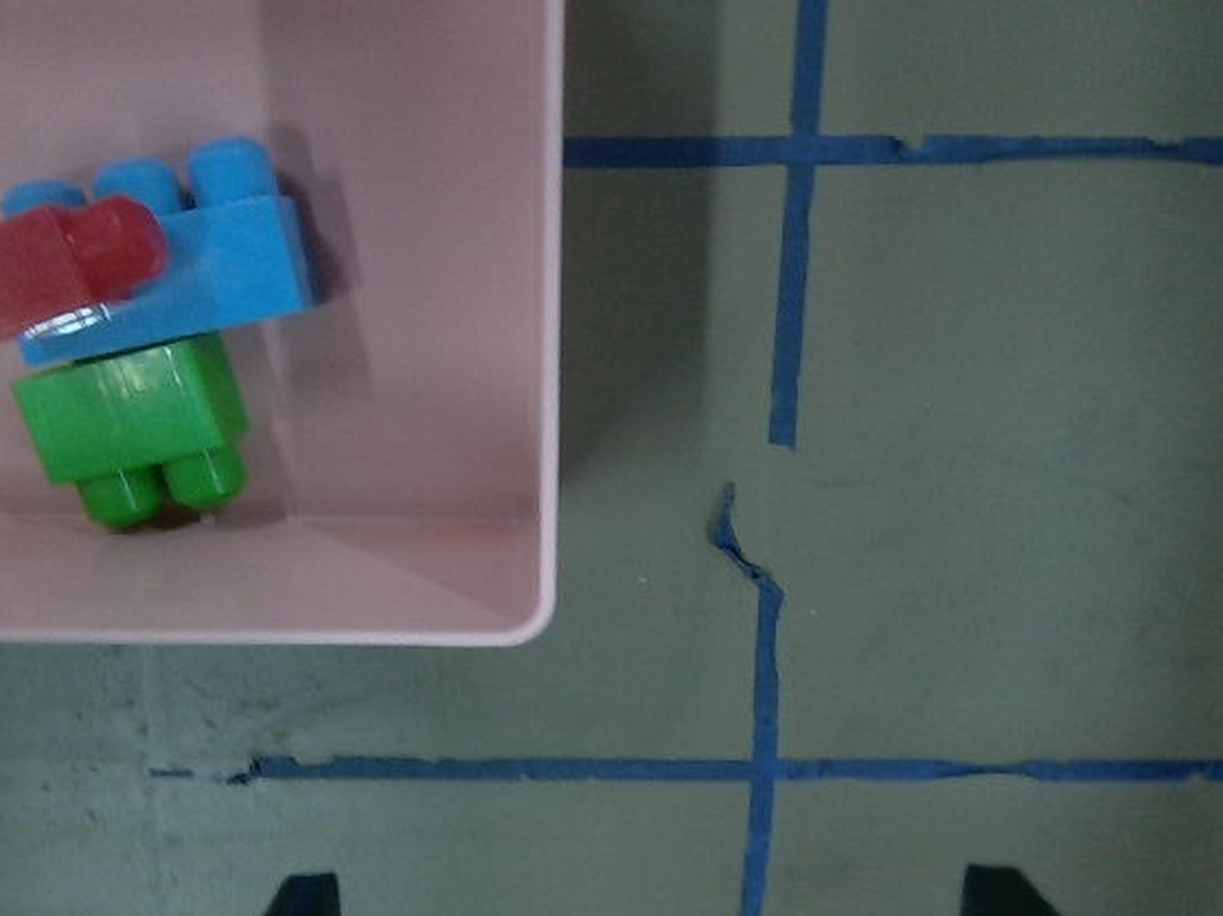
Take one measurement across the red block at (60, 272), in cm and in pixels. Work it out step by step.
Physical size: about 3.0 cm
Edges: (39, 209), (72, 309)
Size in the image = sqrt((72 - 39)^2 + (309 - 209)^2) = 105 px
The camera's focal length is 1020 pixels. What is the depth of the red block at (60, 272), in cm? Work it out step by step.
Depth = focal length * physical size / size in the image = 1020 * 3.0 / 105 = 29.1 cm
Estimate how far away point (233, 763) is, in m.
0.41
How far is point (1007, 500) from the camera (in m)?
0.38
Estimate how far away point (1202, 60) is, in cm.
34.0
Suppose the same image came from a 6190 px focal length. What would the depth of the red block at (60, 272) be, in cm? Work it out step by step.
Depth = focal length * physical size / size in the image = 6190 * 3.0 / 105 = 176.9 cm
